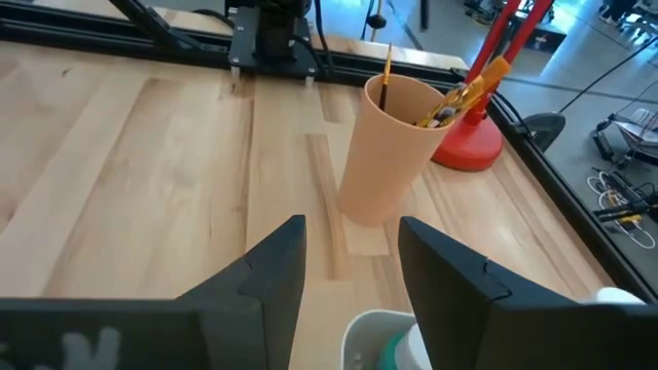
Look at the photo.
| the tan cup offset from the jaw tips along pointing direction | 15.4 cm |
| lateral correction for the tan cup | right |
